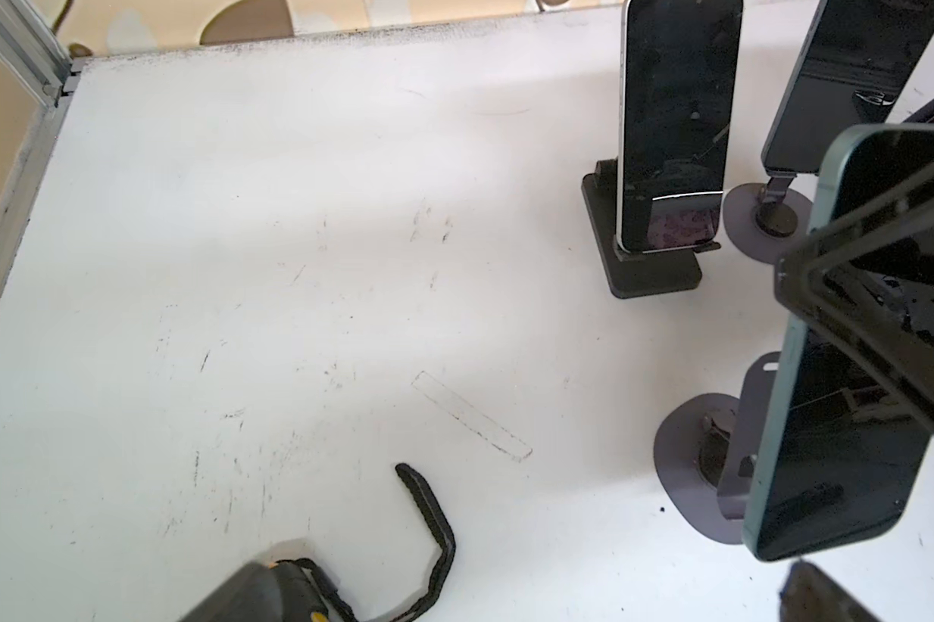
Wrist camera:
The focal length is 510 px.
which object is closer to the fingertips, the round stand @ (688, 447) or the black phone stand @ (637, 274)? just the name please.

the round stand

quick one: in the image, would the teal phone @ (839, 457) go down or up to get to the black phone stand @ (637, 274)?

up

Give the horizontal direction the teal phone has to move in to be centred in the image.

left

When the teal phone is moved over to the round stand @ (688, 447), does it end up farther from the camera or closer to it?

farther

